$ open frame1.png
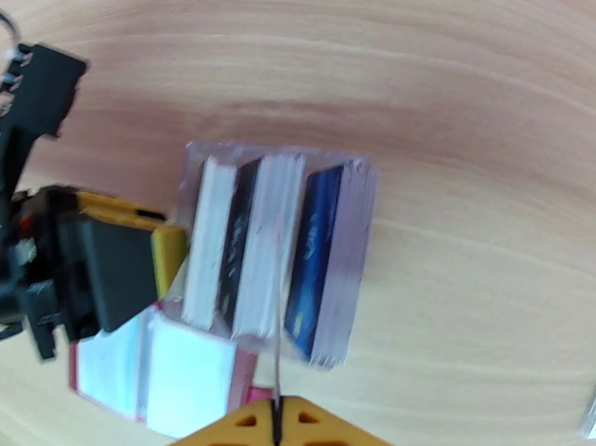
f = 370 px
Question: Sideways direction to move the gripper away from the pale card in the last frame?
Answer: right

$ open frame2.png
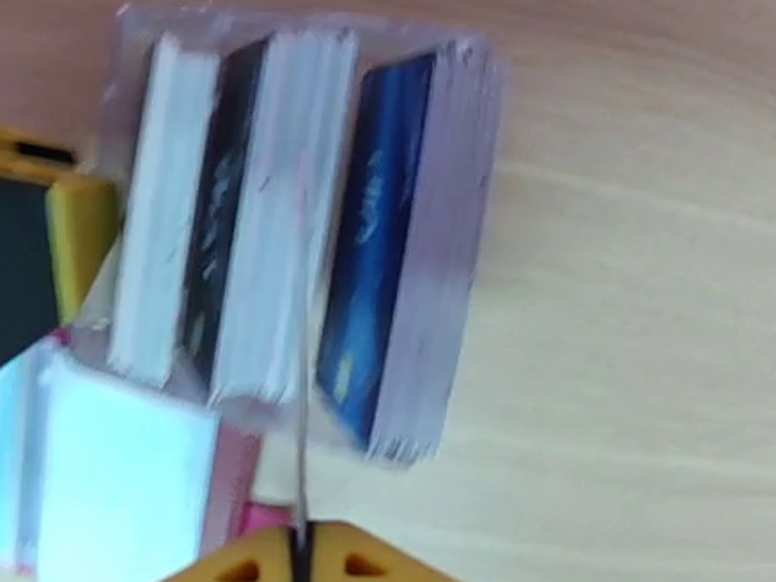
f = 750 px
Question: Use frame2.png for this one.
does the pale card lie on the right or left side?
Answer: left

